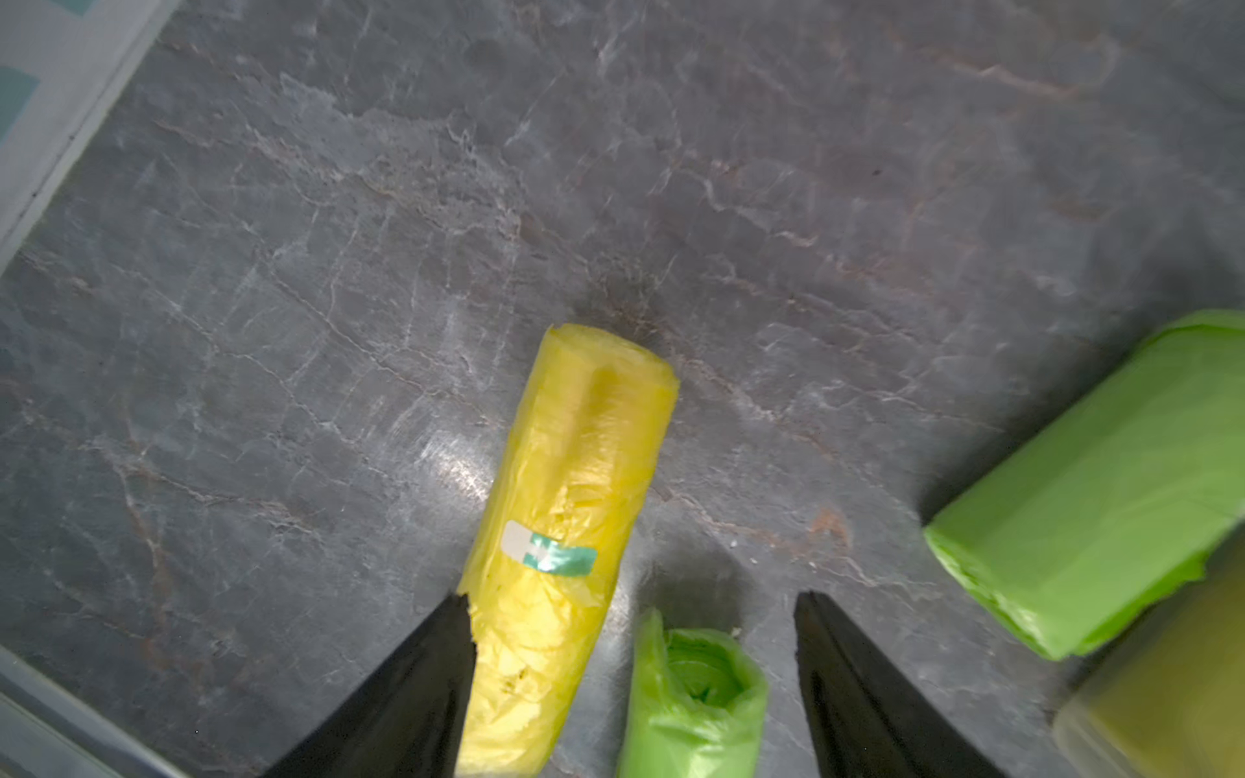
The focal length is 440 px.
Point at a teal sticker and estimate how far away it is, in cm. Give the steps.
Pixel: (533, 549)
Endpoints: (502, 537), (592, 568)
Span in pixels = sqrt((592 - 502)^2 + (568 - 537)^2) = 95 px
Actual span: about 2.9 cm
Distance from the camera = focal length * actual span / span in pixels = 440 * 2.9 / 95 = 13.4 cm
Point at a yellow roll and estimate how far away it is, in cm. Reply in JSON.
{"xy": [603, 390], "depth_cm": 12.6}
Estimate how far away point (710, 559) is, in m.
0.185
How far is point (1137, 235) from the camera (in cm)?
17.3
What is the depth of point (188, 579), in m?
0.181
